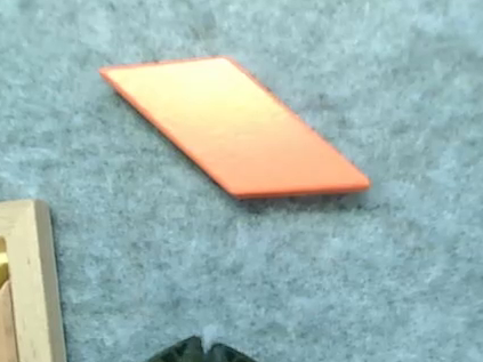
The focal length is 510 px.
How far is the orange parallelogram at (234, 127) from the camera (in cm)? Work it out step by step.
Physical span ~ 2.6 cm
Endpoints: (200, 167), (267, 90)
Apparent span = sqrt((267 - 200)**2 + (167 - 90)**2) = 102 px
Distance = focal length * physical span / apparent span = 510 * 2.6 / 102 = 13.0 cm
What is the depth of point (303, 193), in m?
0.131
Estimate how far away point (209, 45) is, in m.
0.140
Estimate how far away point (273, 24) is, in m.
0.138
